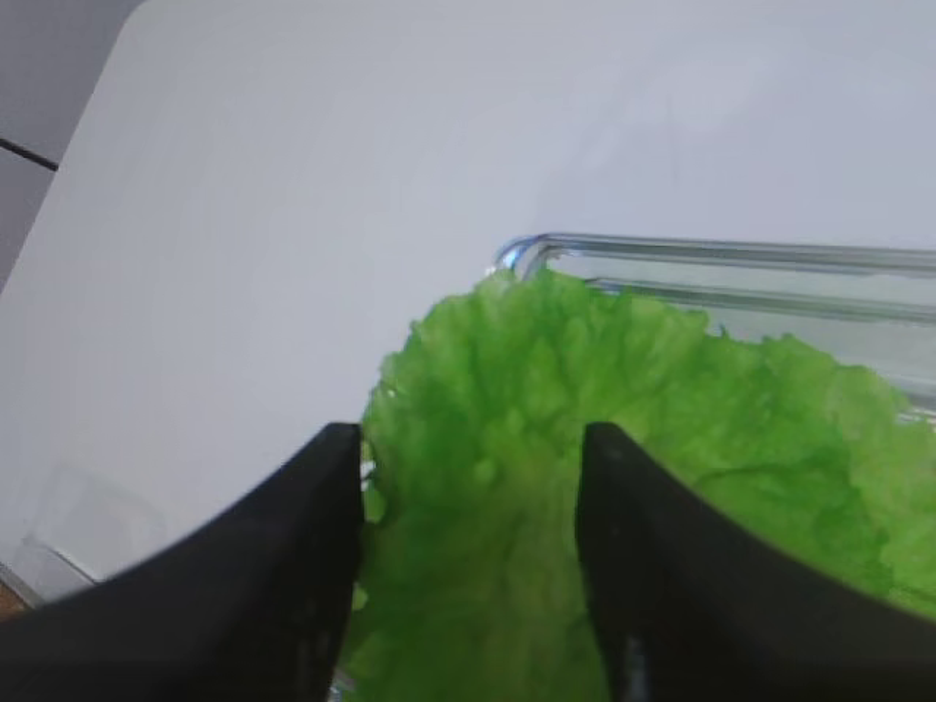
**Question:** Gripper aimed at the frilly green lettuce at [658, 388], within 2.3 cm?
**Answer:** no

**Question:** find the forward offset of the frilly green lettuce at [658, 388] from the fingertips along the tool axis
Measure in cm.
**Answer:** around 3.8 cm

